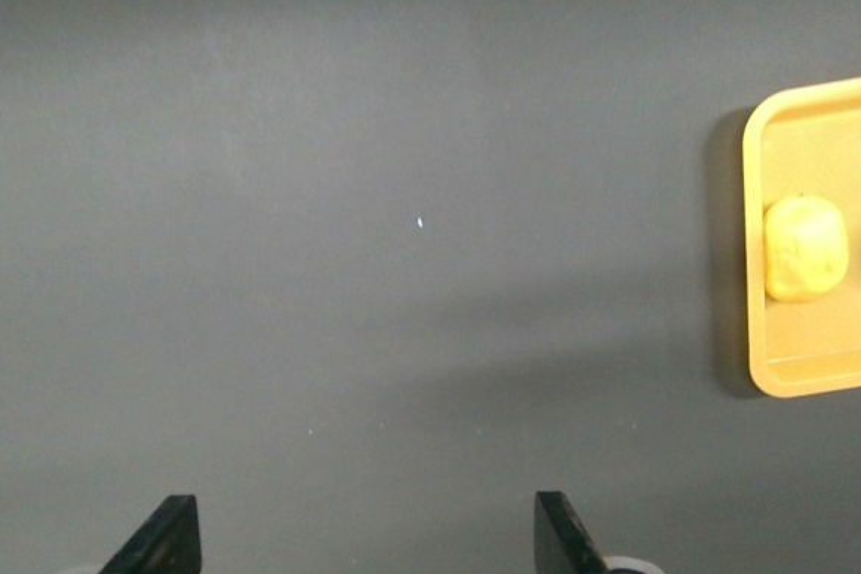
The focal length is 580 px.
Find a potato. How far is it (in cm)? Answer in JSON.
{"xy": [805, 246], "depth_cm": 46.3}
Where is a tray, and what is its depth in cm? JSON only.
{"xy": [802, 373], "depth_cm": 51.9}
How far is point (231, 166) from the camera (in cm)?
49.3
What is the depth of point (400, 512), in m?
0.56
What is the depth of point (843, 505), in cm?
56.9
